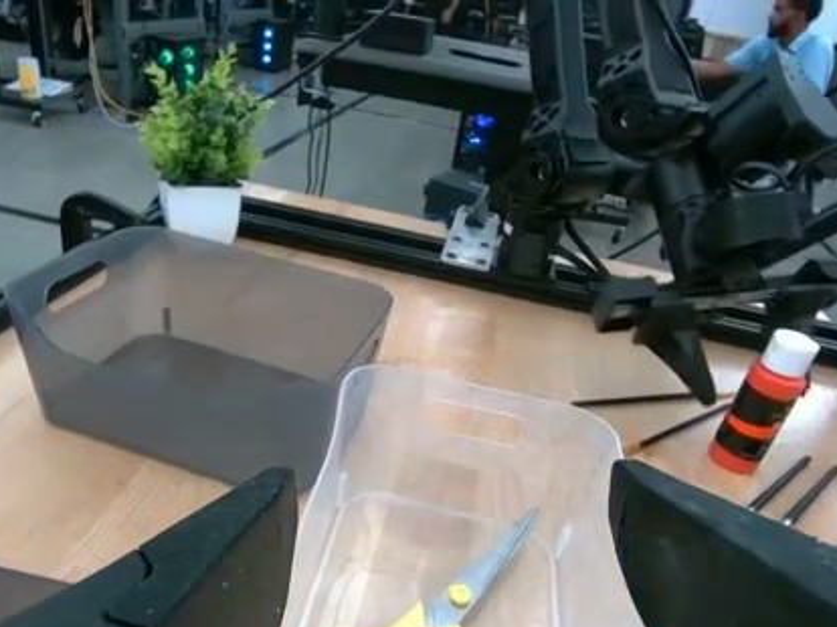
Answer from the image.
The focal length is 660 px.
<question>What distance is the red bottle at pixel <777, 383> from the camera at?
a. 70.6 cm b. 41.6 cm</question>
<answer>b.</answer>
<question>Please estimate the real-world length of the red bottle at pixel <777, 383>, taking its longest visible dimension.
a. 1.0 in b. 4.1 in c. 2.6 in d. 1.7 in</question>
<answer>b.</answer>
